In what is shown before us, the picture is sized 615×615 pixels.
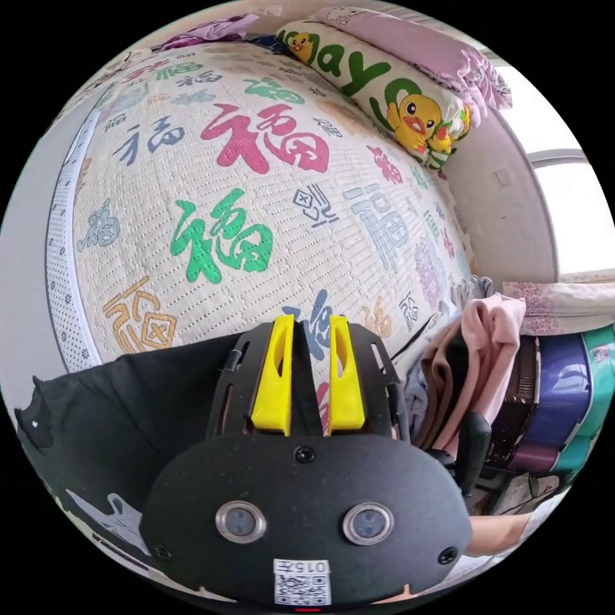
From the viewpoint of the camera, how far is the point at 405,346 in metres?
0.296

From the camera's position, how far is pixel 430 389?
0.184 m

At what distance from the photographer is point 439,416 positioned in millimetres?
182

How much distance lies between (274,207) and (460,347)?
282 mm

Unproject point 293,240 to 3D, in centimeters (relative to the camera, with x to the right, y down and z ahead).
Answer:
(-2.0, -8.7, 20.6)

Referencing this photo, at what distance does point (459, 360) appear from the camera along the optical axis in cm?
16.6

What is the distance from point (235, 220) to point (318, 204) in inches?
4.68

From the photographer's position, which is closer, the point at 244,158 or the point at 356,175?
the point at 244,158

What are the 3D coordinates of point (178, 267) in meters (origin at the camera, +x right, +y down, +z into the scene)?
(-0.129, -0.045, 0.145)

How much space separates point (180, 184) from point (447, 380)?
0.387 meters

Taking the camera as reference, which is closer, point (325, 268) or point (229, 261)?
point (229, 261)

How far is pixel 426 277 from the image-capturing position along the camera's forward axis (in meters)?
0.357

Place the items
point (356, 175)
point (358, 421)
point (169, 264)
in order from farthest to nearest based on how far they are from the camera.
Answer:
1. point (356, 175)
2. point (169, 264)
3. point (358, 421)

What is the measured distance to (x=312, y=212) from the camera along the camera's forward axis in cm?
22.2

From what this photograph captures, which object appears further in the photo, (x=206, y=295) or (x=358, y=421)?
(x=206, y=295)

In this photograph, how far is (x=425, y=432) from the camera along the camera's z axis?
0.667 feet

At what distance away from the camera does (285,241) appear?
0.201 meters

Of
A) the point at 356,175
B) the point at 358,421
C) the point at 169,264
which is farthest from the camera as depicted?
the point at 356,175

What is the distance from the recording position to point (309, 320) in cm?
20.9

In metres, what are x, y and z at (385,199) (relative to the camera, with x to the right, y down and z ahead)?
(0.156, -0.235, 0.311)

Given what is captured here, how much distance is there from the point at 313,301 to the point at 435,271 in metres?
0.375

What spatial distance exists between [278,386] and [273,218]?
190mm
